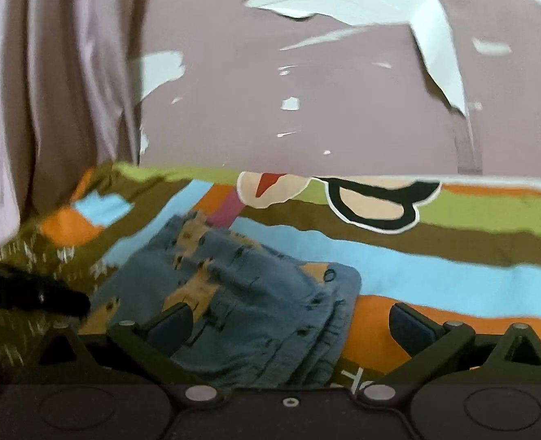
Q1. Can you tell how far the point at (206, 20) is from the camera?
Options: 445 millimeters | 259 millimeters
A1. 445 millimeters

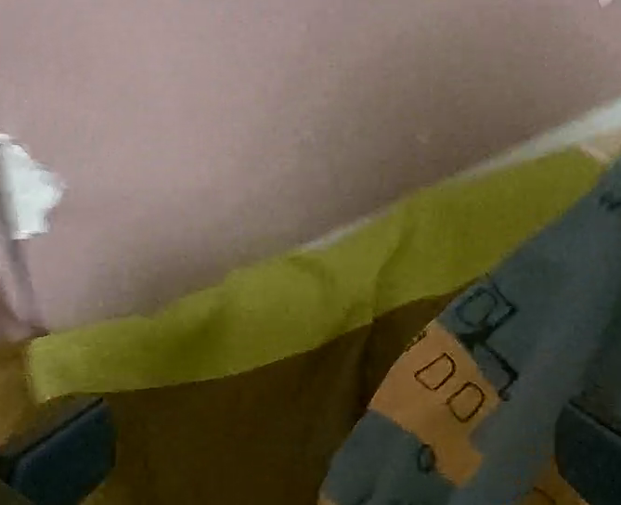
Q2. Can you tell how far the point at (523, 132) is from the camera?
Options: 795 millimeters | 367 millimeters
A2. 367 millimeters

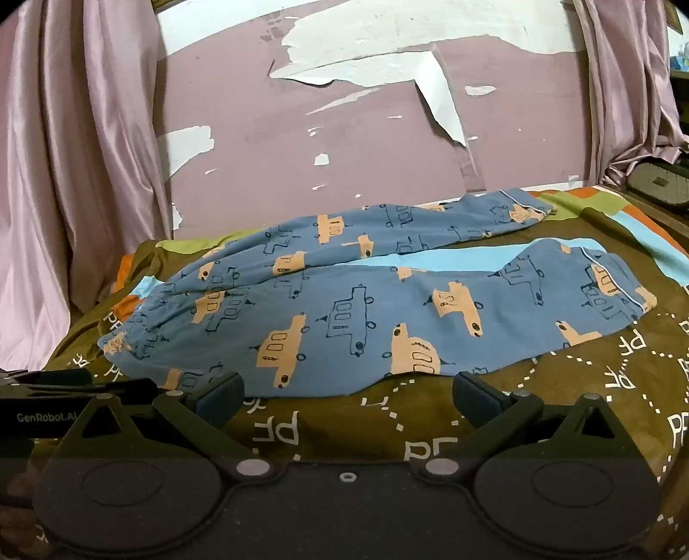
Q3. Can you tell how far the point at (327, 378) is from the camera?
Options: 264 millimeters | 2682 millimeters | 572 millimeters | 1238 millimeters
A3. 264 millimeters

